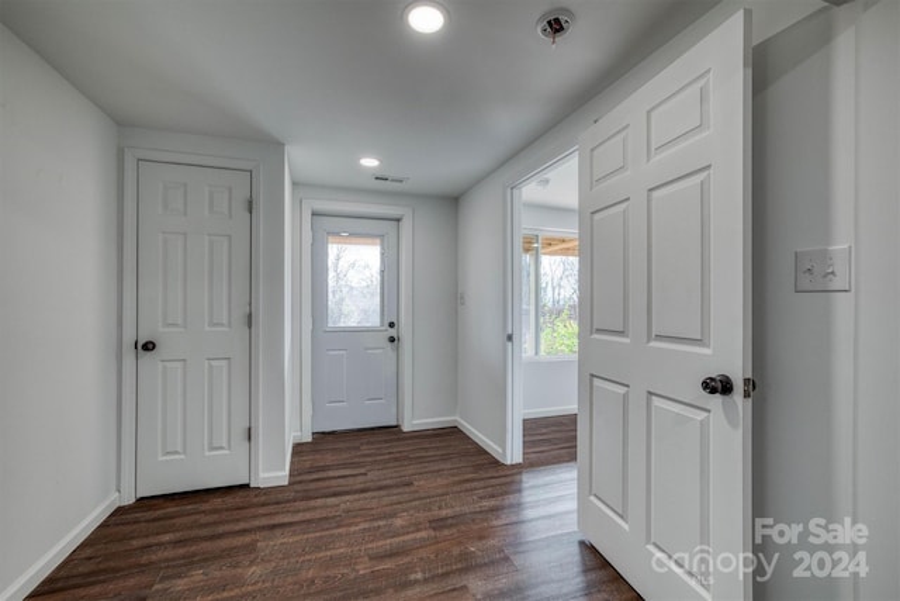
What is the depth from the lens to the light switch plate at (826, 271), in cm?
110.0
